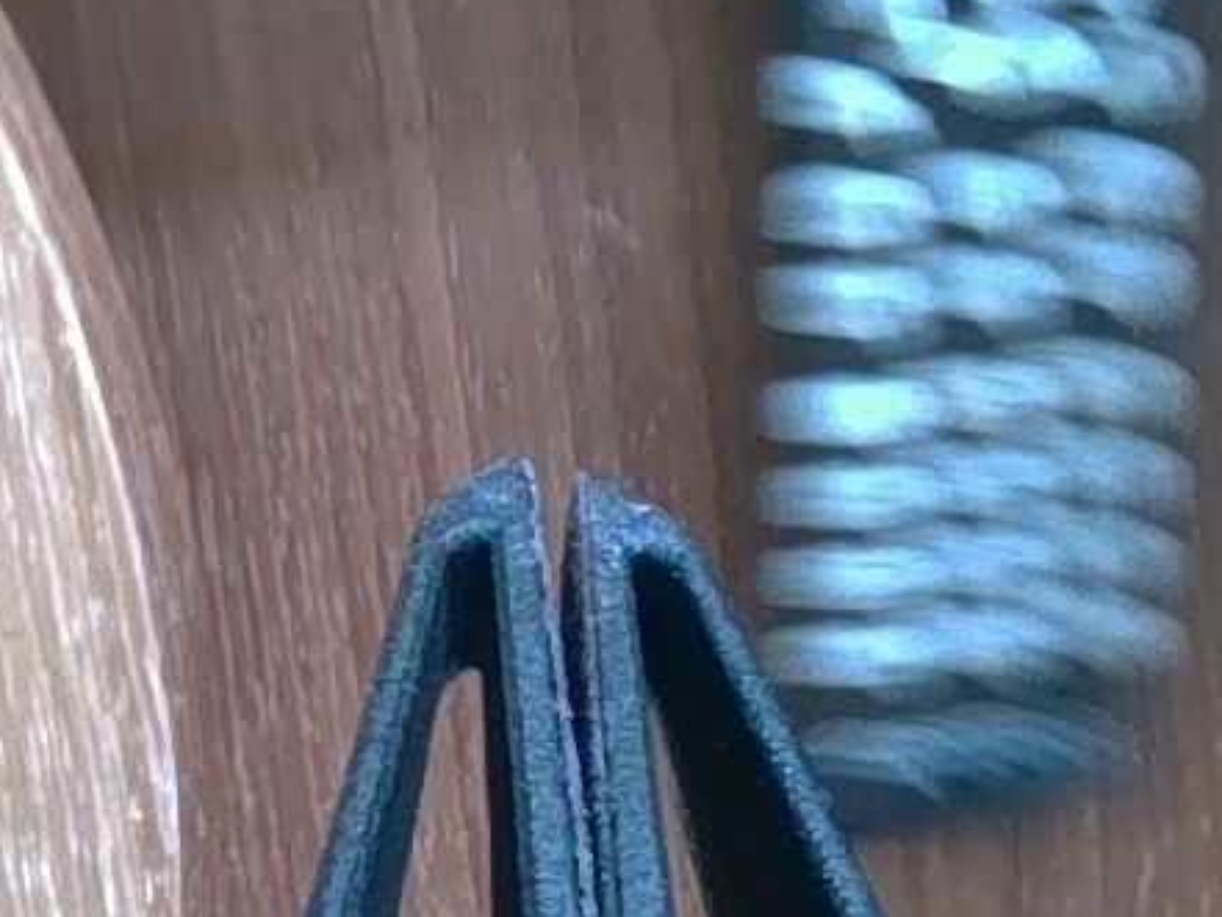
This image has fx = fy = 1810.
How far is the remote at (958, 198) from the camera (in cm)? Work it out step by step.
Real size ≈ 5.6 cm
Opposite edges: (760, 198), (1203, 198)
Size in pixels = 1203 - 760 = 443 px
Depth = focal length * real size / size in pixels = 1810 * 5.6 / 443 = 22.9 cm
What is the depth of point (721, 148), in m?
0.252
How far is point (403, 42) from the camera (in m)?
0.256
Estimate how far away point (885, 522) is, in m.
0.235
